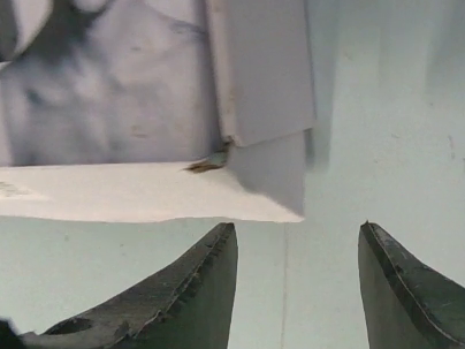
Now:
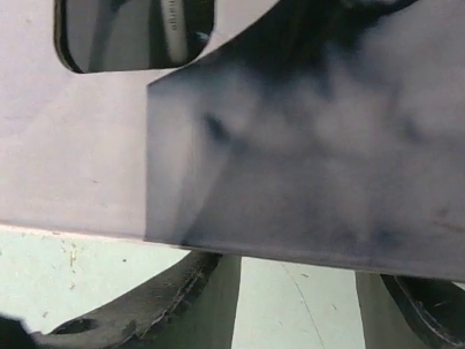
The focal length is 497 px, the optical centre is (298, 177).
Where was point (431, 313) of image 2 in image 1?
on the gripper
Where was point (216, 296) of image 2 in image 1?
on the gripper
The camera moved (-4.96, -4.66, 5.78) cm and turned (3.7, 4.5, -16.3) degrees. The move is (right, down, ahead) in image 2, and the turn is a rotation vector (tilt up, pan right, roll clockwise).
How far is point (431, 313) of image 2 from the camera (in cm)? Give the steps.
Same point in image 1: it moves with the camera, so can't triangulate
Estimated depth ≈ 8.1 cm
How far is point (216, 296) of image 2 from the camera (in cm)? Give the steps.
Same point in image 1: it moves with the camera, so can't triangulate
Estimated depth ≈ 10.6 cm
